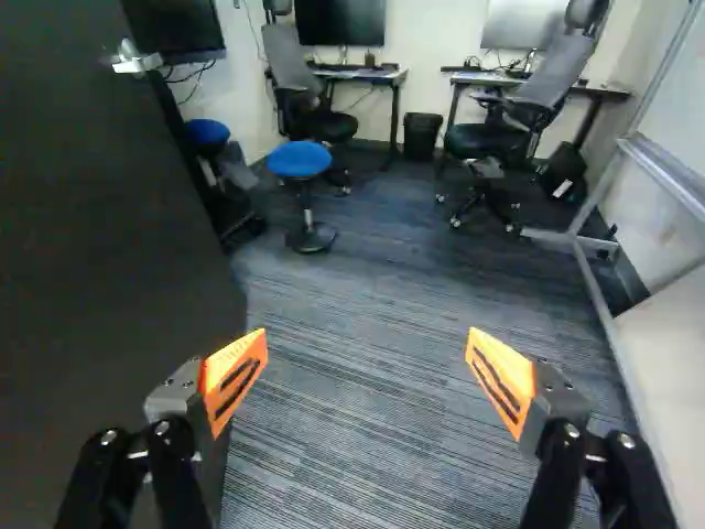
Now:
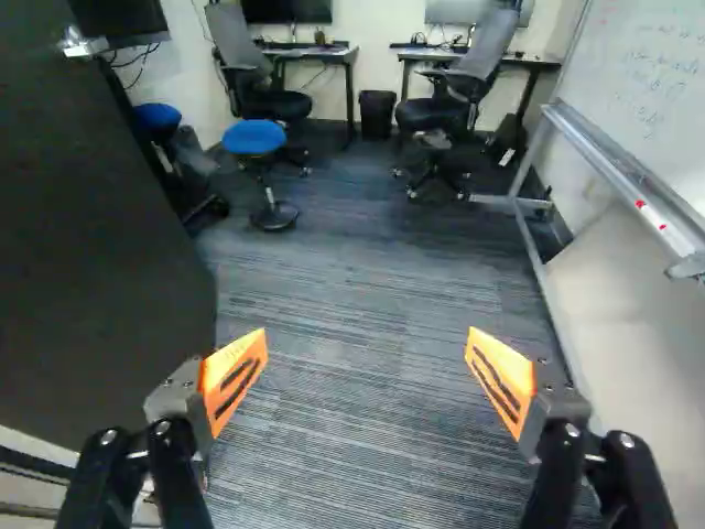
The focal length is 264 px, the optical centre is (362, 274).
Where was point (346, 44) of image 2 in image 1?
[395, 67]
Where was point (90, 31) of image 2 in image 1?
[149, 47]
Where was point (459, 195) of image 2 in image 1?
[509, 228]
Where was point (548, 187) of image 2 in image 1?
[612, 226]
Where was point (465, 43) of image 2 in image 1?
[522, 68]
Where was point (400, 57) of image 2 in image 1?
[452, 81]
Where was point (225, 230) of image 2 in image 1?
[260, 249]
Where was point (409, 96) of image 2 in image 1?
[457, 120]
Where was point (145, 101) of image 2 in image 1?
[196, 117]
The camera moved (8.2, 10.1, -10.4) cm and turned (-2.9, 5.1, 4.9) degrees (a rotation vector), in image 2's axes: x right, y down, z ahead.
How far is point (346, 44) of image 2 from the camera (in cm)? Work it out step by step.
In image 1: (395, 67)
Lens distortion: small
Without the rotation = (395, 67) rotated by (2.9, -5.1, -4.9) degrees = (353, 44)
Disparity in x = 353 - 346 = 7 px, too small to triangulate
Depth by eye ~ 246.8 cm
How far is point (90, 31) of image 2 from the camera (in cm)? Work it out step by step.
In image 1: (149, 47)
Lens distortion: too large to triangulate
Depth by eye ~ 106.2 cm
